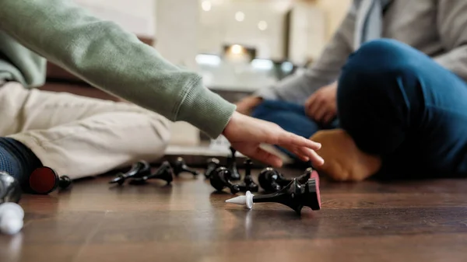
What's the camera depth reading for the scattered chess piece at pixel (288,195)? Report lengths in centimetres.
approximately 50.3 centimeters
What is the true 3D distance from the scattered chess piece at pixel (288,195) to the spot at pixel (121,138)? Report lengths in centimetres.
approximately 24.7 centimeters
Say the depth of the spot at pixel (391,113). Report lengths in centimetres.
approximately 69.2 centimeters
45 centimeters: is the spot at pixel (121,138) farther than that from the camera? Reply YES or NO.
YES
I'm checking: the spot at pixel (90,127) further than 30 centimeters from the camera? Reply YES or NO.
YES
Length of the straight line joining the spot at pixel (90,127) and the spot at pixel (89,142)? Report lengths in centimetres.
approximately 1.7 centimeters
